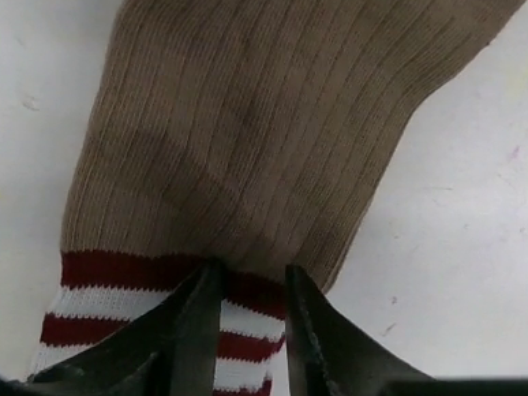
Input: Which way would a fan aimed from the maroon-and-white striped cuff near (108, 288) at the brown sock near (299, 11) push the air, right or left as seen by the camera?
Output: right
Input: If the photo is flipped horizontally, on which side of the brown sock near (299, 11) would the maroon-and-white striped cuff near (108, 288) appear: right or left?
Output: right
